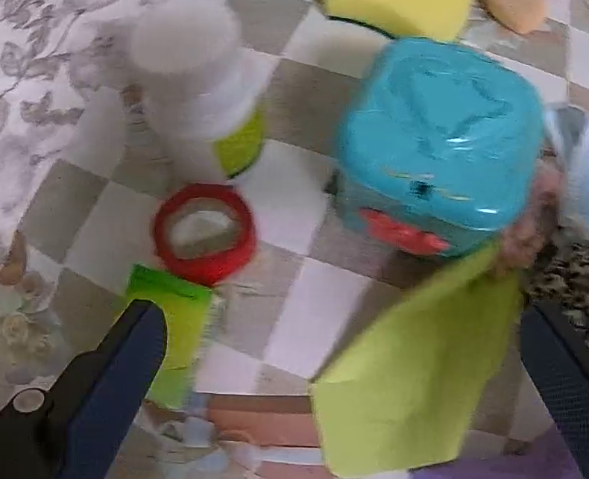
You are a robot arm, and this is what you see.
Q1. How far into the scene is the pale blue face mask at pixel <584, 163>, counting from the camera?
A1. 8.1 inches.

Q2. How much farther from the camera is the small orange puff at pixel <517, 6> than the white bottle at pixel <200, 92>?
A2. 3.8 inches.

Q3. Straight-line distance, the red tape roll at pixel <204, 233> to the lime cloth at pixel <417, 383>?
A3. 5.5 inches.

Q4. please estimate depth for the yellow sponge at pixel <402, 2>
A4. 10.5 inches.

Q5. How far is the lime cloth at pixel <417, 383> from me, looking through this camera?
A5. 8.5 inches.

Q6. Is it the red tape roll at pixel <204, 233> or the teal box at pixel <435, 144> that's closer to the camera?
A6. The teal box.

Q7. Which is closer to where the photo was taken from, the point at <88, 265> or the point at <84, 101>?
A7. The point at <88, 265>.

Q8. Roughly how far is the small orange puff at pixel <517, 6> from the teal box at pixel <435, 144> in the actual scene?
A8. 8.3 inches.

